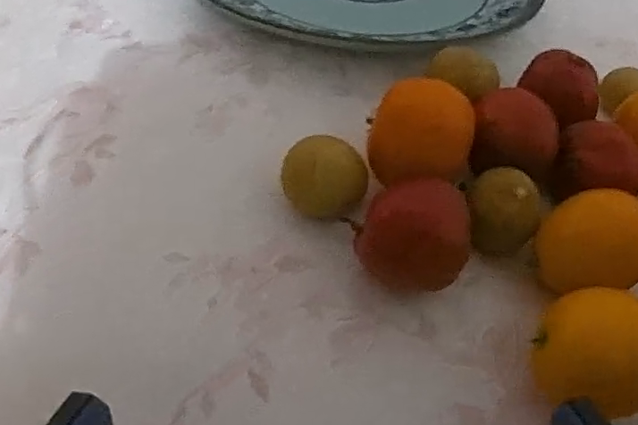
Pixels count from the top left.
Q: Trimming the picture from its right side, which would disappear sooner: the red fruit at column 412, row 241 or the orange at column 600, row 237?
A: the orange
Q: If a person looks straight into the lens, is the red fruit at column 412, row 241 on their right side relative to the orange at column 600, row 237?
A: yes
